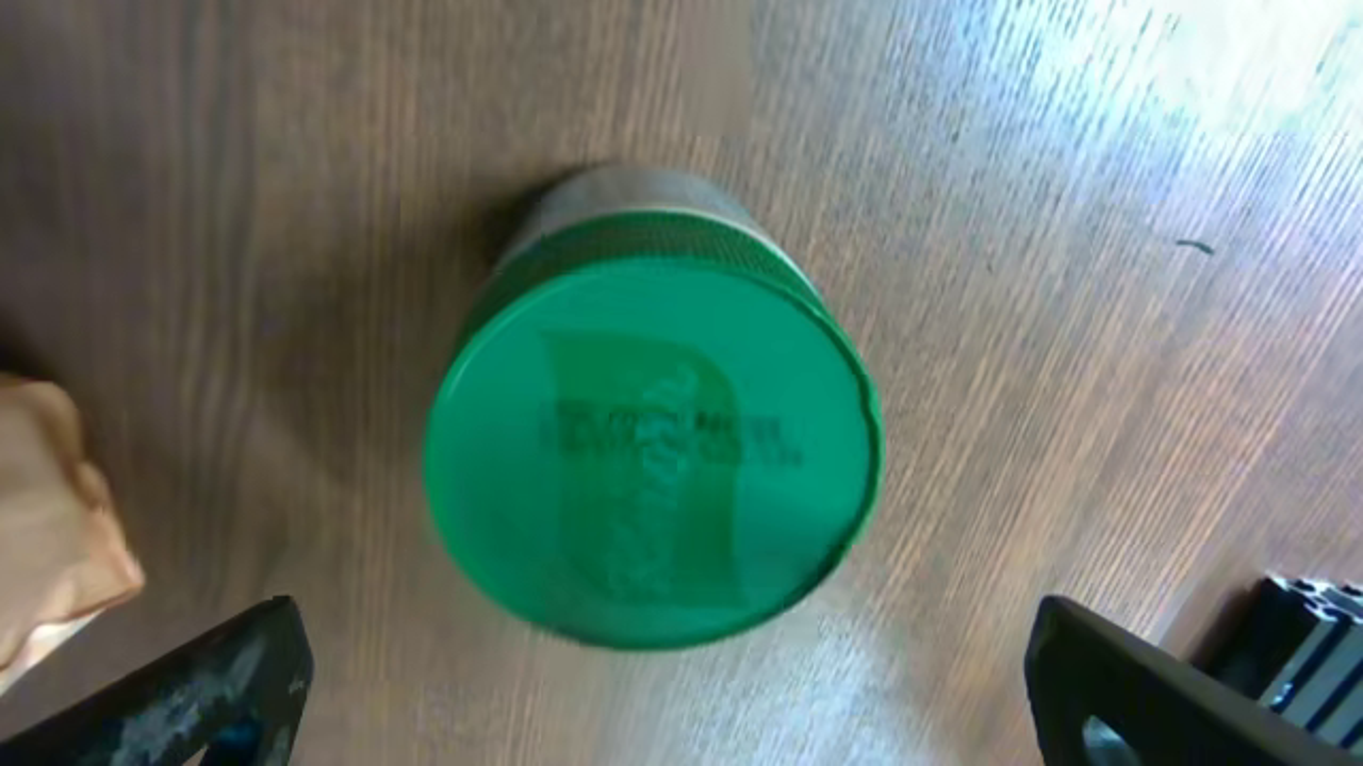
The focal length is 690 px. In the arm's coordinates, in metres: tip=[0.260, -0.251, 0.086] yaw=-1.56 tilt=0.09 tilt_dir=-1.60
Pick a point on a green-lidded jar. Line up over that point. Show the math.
Green-lidded jar: pixel (650, 456)
Spot straight below the gripper: (667, 573)
Gap right in the picture ≈ -0.003 m
Gap up in the picture ≈ 0.021 m
Picture right, in the arm's axes = (cos(yaw), sin(yaw)) = (cos(-1.56), sin(-1.56)) = (0.011, -1.000)
Picture up, in the arm's axes = (-sin(yaw), cos(yaw)) = (1.000, 0.011)
Move = gap right × picture right + gap up × picture up = -0.003 × (0.011, -1.000) + 0.021 × (1.000, 0.011) = (0.021, 0.003) m
Goal = tip + move = (0.260, -0.251) + (0.021, 0.003) = (0.281, -0.248) m
Distance to move = √(0.021² + 0.003²) = 0.021 m
Lined up already (within 0.02 m)? 0.021 ≥ 0.02, so no
